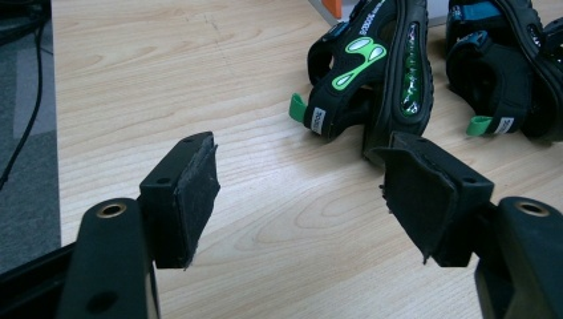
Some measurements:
Query: Which is closer: pixel (x=498, y=52), pixel (x=462, y=279)?
Result: It's pixel (x=462, y=279).
Query: Please report how much more distance separates the camera from pixel (x=67, y=172) than from pixel (x=109, y=227).
Result: It's 0.141 meters farther away.
Query: From this vantage point, how far off is pixel (x=189, y=189)?
Result: Pixel (x=189, y=189) sits about 0.082 meters away.
